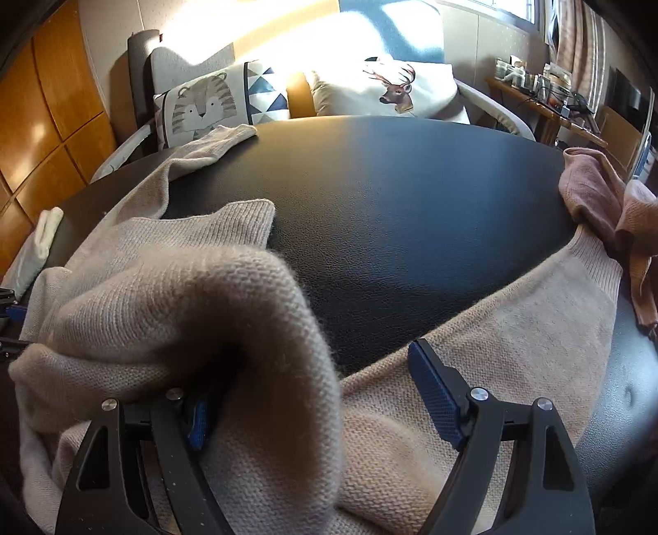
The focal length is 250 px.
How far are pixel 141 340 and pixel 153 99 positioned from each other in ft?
3.54

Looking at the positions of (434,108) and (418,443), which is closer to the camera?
(418,443)

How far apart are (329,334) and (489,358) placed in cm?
10.3

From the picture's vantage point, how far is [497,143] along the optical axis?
0.979 ft

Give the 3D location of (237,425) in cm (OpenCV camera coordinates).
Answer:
(-3.3, 5.6, 7.8)

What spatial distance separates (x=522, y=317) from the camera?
138 mm

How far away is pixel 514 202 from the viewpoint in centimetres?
21.0

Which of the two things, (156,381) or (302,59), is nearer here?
(156,381)

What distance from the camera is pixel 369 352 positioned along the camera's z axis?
141 millimetres

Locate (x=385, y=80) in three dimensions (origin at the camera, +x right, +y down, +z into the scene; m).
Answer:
(0.182, -0.583, 0.568)

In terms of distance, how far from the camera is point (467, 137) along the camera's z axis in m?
0.30

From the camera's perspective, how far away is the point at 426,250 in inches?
7.13

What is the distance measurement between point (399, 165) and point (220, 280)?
0.25 metres

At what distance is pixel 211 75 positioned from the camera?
579 mm

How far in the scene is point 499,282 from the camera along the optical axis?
15.8 centimetres

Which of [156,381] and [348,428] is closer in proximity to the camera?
[156,381]

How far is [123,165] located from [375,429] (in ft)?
3.18

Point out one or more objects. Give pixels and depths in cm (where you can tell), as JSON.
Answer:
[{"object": "ribbed hem", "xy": [592, 264]}, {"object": "tiger cushion", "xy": [202, 107], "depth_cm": 61.6}, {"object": "black padded table", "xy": [411, 198], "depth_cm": 21.9}, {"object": "pink garment", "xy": [596, 194]}]
